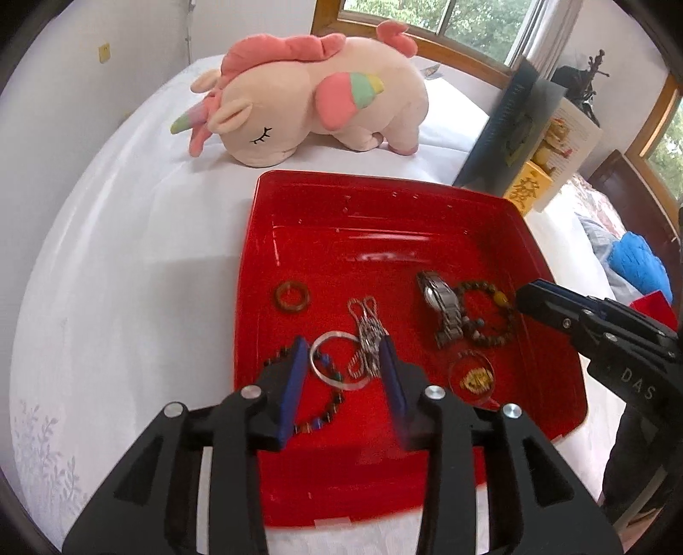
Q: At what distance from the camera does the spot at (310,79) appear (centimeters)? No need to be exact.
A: 20
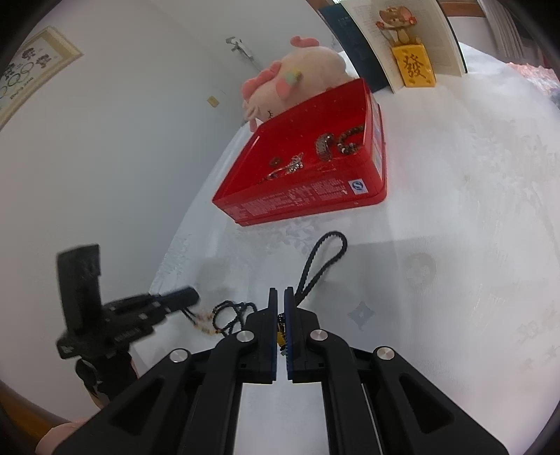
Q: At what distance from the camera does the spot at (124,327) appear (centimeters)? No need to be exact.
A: 14
